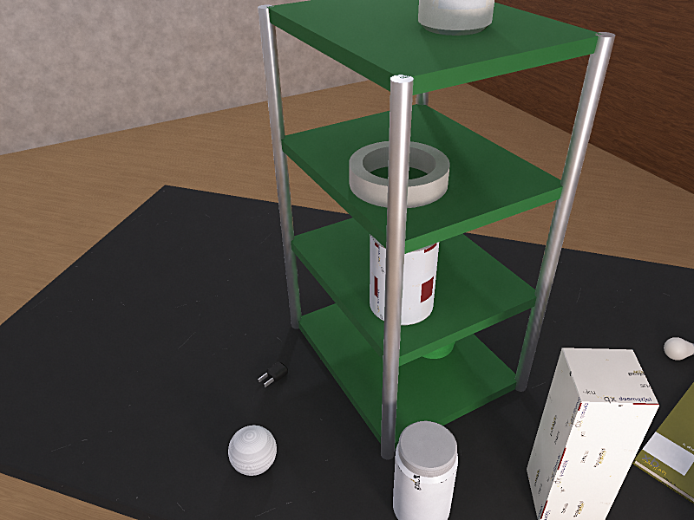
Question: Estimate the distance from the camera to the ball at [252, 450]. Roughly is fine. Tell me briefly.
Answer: 26 inches.

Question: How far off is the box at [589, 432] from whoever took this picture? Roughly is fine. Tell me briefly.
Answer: Approximately 21 inches.

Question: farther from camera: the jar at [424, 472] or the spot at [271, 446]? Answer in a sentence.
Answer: The more distant is the spot at [271, 446].

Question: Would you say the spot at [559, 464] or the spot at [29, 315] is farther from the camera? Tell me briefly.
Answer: the spot at [29, 315]

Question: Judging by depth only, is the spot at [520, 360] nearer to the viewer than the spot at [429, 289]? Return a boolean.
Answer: False

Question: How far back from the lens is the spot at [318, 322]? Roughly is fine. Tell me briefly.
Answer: Around 34 inches.

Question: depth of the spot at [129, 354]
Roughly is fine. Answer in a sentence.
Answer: I'd estimate 33 inches.

